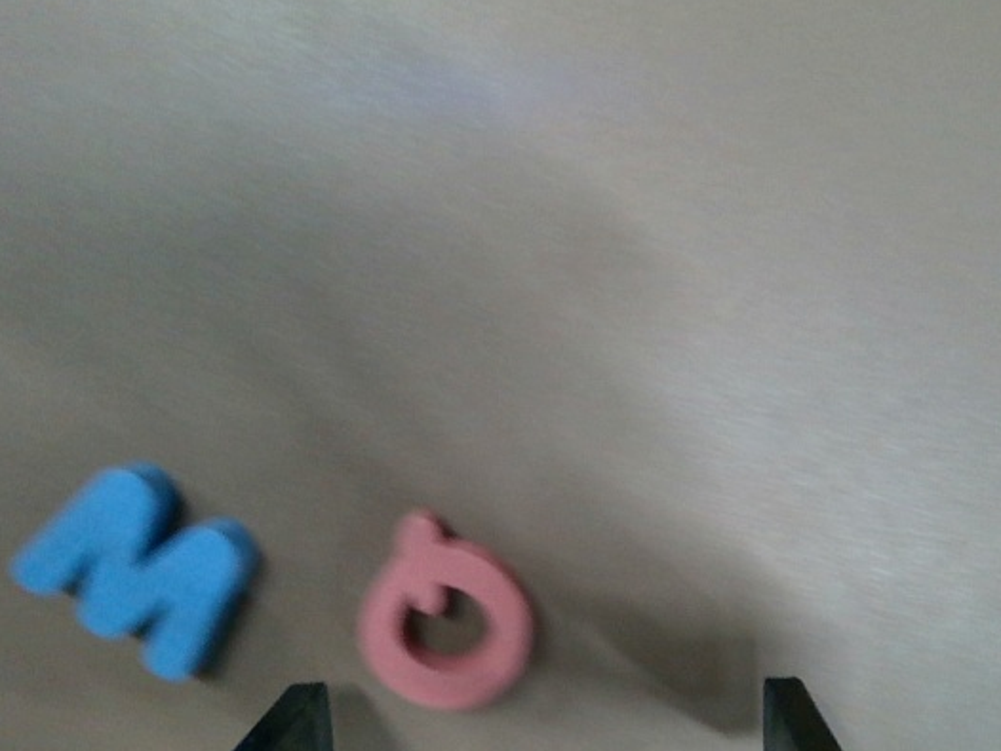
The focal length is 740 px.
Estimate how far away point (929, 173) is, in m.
0.148
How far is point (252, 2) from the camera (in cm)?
14.3
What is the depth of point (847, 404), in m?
0.151
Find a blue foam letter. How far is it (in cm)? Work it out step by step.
Pixel: (177, 586)
Endpoints: (62, 509), (228, 617)
Span in pixels = √((228 - 62)² + (617 - 509)²) = 198 px
Actual span ≈ 3.8 cm
Depth = focal length · actual span / span in pixels = 740 · 3.8 / 198 = 14.2 cm
